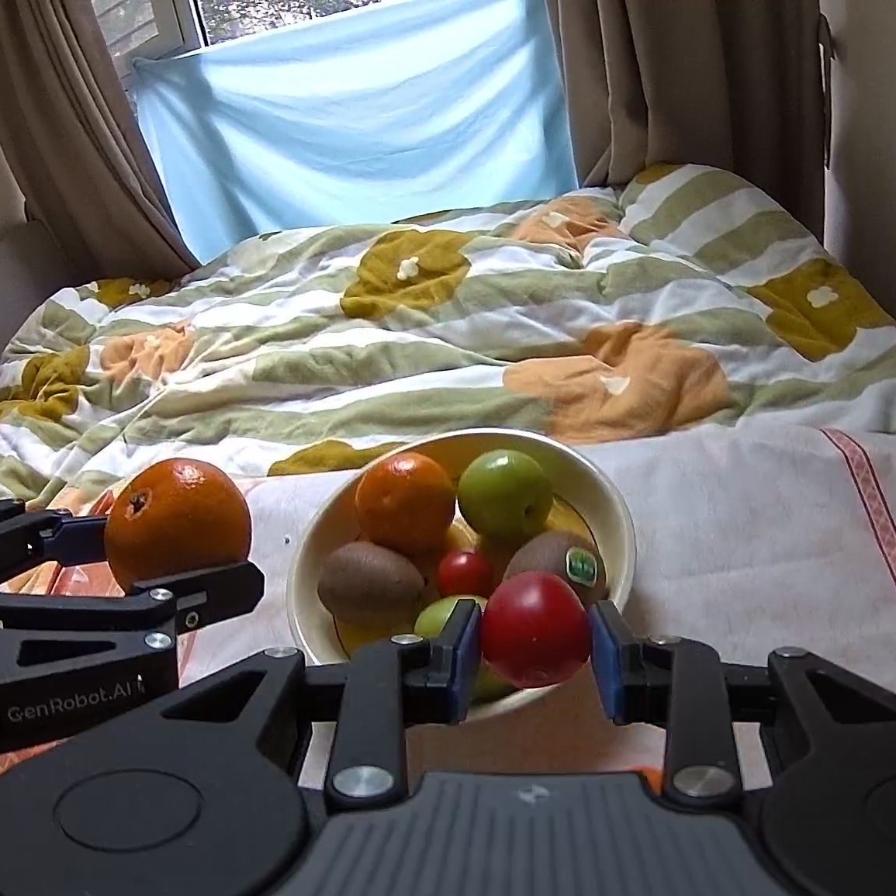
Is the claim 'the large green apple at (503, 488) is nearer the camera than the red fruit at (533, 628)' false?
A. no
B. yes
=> B
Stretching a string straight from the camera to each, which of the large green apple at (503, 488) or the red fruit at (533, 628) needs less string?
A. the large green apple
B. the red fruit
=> B
